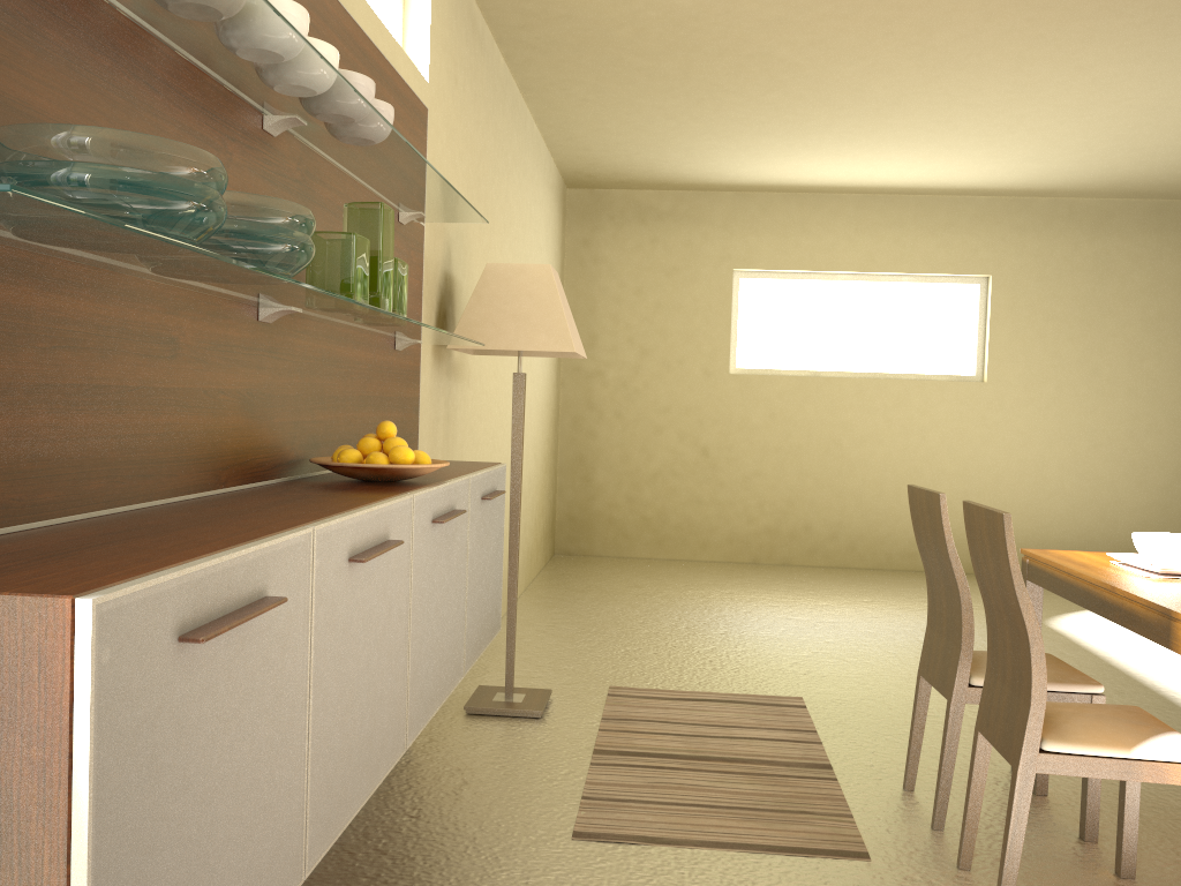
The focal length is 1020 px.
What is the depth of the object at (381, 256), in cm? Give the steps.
Endpoints: (369, 201), (369, 304)
Physical span ~ 24.3 cm
Span in pixels = 304 - 201 = 103 px
Depth = focal length * physical span / span in pixels = 1020 * 24.3 / 103 = 240.6 cm
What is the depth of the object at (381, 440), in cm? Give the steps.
Endpoints: (332, 457), (431, 459)
Physical span ~ 24.3 cm
Span in pixels = sqrt((431 - 332)**2 + (459 - 457)**2) = 99 px
Depth = focal length * physical span / span in pixels = 1020 * 24.3 / 99 = 250.4 cm
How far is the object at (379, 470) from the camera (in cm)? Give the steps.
Endpoints: (310, 460), (449, 465)
Physical span ~ 34.1 cm
Span in pixels = sqrt((449 - 310)**2 + (465 - 460)**2) = 139 px
Depth = focal length * physical span / span in pixels = 1020 * 34.1 / 139 = 250.2 cm
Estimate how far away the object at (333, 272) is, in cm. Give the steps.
Endpoints: (344, 231), (344, 296)
Physical span ~ 14.2 cm
Span in pixels = 296 - 231 = 65 px
Depth = focal length * physical span / span in pixels = 1020 * 14.2 / 65 = 222.8 cm
